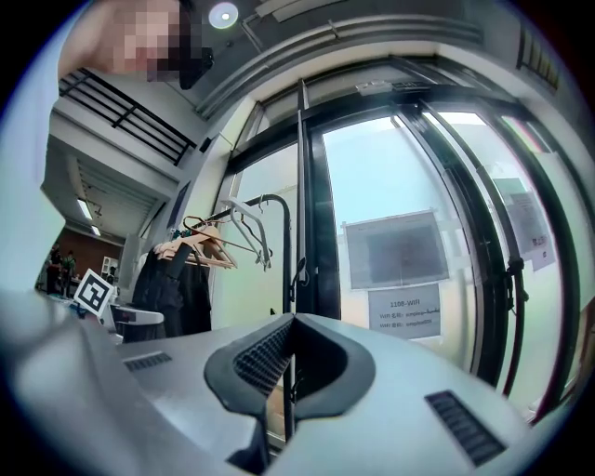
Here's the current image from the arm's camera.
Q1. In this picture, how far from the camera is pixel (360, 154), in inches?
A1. Roughly 28.7in.

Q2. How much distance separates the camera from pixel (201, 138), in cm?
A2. Roughly 191.8cm.

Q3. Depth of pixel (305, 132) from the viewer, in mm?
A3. Roughly 945mm.

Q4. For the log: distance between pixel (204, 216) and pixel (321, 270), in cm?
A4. Roughly 105.4cm.

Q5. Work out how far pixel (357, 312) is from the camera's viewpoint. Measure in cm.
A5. Roughly 51.6cm.

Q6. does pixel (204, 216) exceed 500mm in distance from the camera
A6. Yep.

